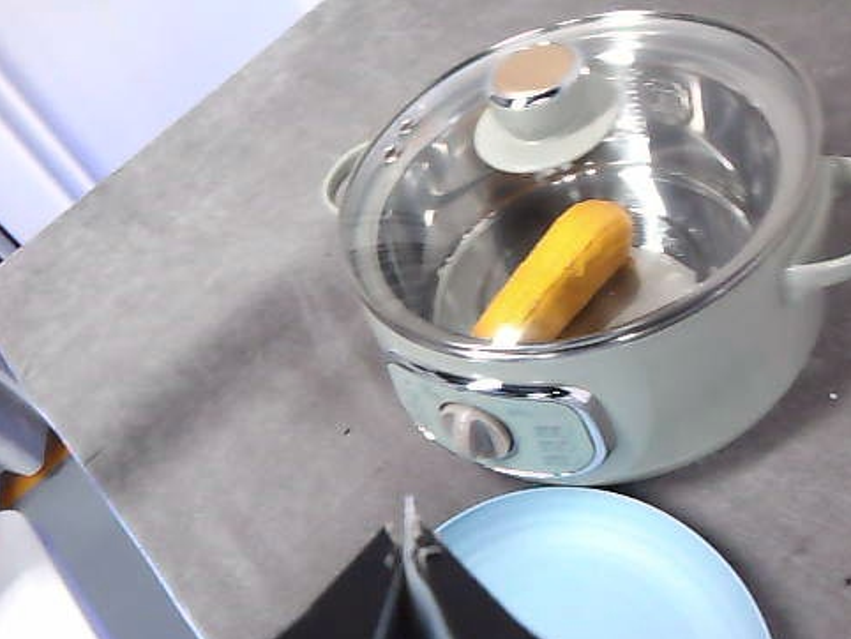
- If this image were rotated 180 degrees, which side of the corn would the gripper be on, right or left?
- Right
- If the photo is revealed on screen with a downward wipe, which of the corn or the lid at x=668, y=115 shows up first?
- The lid
